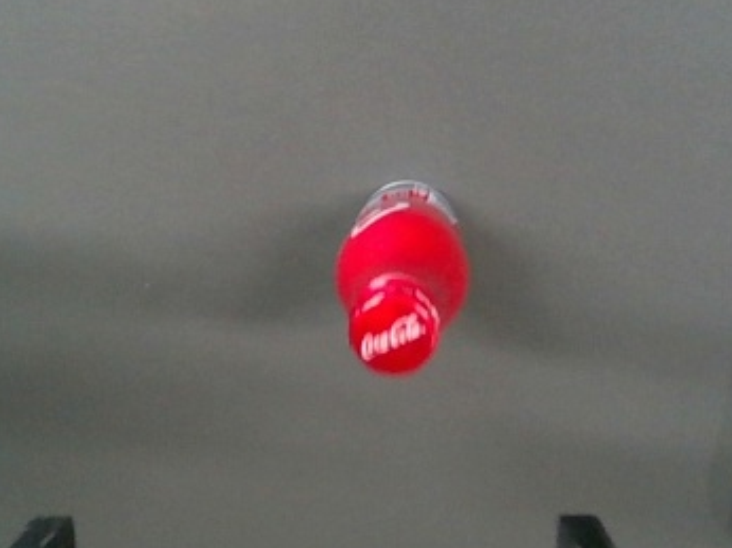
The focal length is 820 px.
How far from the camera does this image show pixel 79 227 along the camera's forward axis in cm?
43.4

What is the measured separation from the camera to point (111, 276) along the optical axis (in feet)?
1.44

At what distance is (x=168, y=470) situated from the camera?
46.2 centimetres

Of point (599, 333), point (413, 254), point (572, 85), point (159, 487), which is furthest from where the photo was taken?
point (159, 487)

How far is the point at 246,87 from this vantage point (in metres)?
0.41

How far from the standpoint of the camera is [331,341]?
44.1 centimetres

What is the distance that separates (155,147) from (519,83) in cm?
19.0

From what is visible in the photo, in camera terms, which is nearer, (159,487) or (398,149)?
(398,149)

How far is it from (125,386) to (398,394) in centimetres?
15.1

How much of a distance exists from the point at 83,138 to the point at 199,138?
0.06 metres

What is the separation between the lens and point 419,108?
16.25 inches

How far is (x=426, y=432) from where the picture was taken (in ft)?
1.48

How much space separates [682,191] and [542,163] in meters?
0.07

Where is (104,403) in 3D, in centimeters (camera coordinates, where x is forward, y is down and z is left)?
(45.5, 7.2, 14.6)

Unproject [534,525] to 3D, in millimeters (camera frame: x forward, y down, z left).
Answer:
(458, 140, -94)

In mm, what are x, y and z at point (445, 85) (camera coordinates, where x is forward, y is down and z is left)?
(410, -95, -40)

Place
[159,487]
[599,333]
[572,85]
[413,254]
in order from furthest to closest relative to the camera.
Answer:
[159,487] → [599,333] → [572,85] → [413,254]

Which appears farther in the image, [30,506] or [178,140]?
[30,506]

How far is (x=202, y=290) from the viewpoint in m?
0.44

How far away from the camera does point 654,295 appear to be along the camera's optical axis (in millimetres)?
428

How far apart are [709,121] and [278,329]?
247 millimetres

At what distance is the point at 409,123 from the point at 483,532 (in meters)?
0.23

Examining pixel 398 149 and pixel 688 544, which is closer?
pixel 398 149
